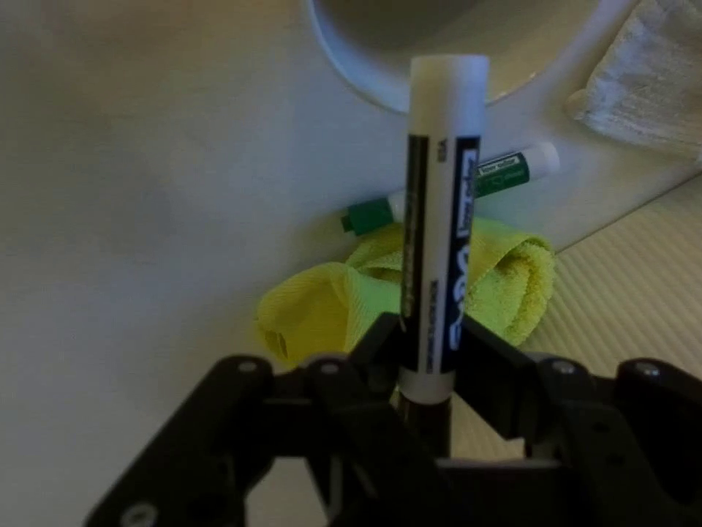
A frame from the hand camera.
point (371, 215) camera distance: 29.6 centimeters
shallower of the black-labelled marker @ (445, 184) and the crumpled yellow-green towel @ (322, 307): the black-labelled marker
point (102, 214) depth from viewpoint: 27.8 centimeters
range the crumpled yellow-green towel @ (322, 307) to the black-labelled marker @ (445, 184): 18.8 centimeters
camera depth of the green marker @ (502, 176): 29.6 centimeters
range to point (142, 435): 42.6 centimeters
